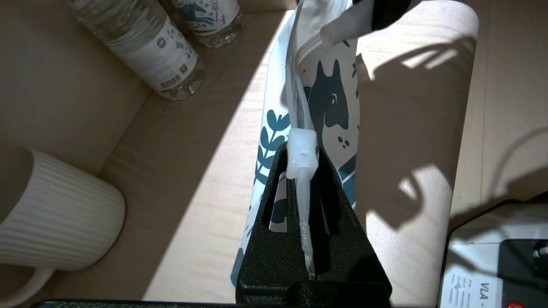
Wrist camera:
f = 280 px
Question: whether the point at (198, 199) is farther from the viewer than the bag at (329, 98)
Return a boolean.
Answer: true

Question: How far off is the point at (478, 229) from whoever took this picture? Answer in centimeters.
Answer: About 63 centimeters.

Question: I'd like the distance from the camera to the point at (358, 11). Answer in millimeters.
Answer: 116 millimeters or so.

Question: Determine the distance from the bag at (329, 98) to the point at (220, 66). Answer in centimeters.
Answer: Somewhere around 24 centimeters.

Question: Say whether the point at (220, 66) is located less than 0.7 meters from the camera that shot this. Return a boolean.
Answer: true

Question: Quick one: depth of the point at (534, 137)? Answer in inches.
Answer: I'd estimate 36 inches.

